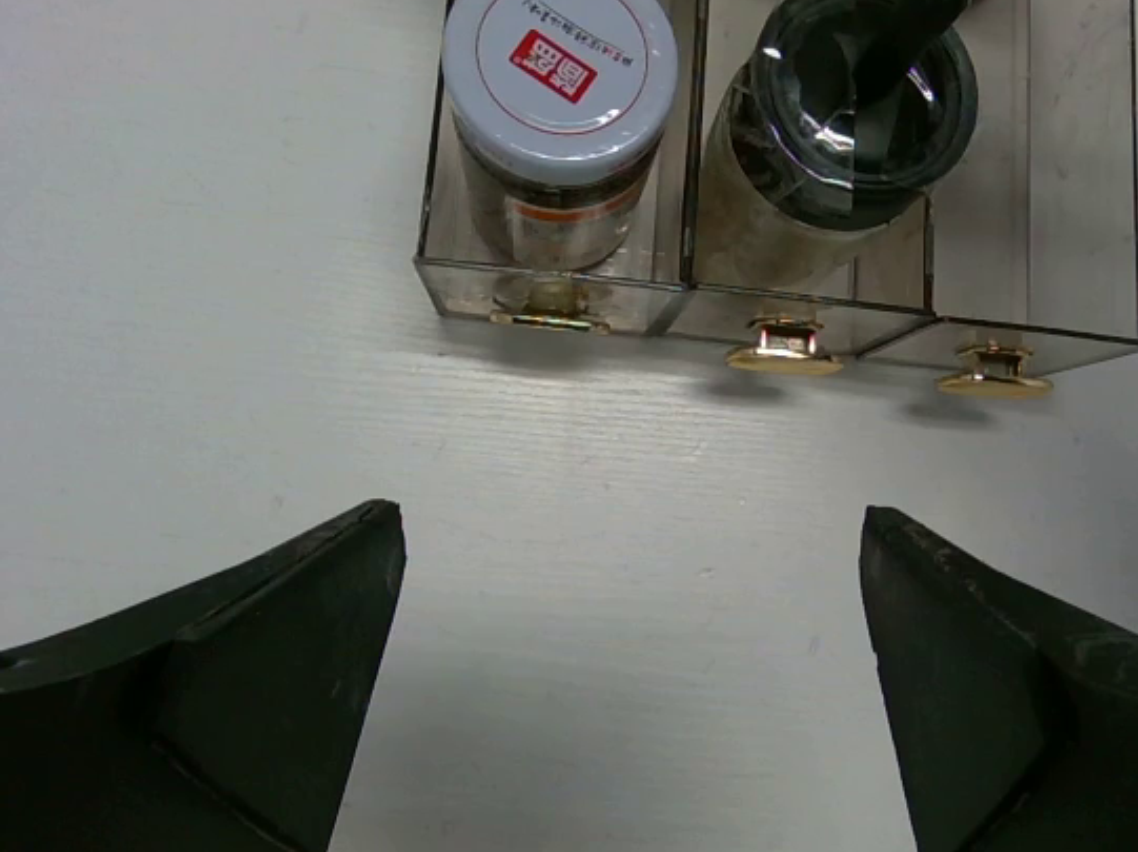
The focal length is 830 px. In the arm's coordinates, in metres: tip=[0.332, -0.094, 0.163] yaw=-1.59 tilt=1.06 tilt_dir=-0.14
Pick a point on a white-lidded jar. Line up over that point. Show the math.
White-lidded jar: pixel (558, 43)
Going straight down, the gripper lands at: (556, 542)
Offset right in the picture ≈ -0.012 m
Offset up in the picture ≈ 0.125 m
Picture right, in the arm's axes = (cos(yaw), sin(yaw)) = (cos(-1.59), sin(-1.59)) = (-0.019, -1.000)
Picture up, in the arm's axes = (-sin(yaw), cos(yaw)) = (1.000, -0.019)
Move = offset right × picture right + offset up × picture up = -0.012 × (-0.019, -1.000) + 0.125 × (1.000, -0.019) = (0.125, 0.010) m
Target = tip + move = (0.332, -0.094) + (0.125, 0.010) = (0.457, -0.084) m
Distance to move = √(0.125² + 0.010²) = 0.125 m
Lined up before the move (within 0.02 m)? 0.125 ≥ 0.02, so no
